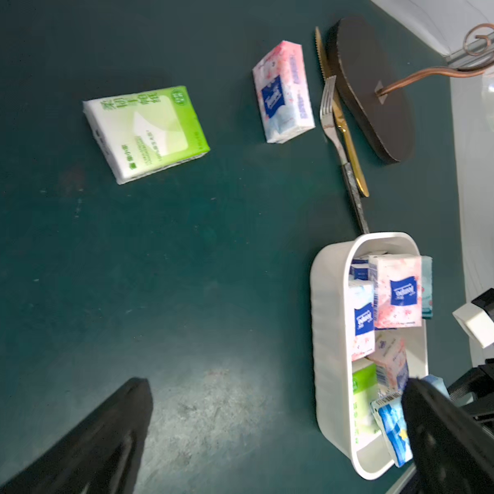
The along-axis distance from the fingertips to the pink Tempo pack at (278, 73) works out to 237 mm.
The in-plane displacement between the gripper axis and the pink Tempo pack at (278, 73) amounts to 1 mm to the left and 102 mm up.
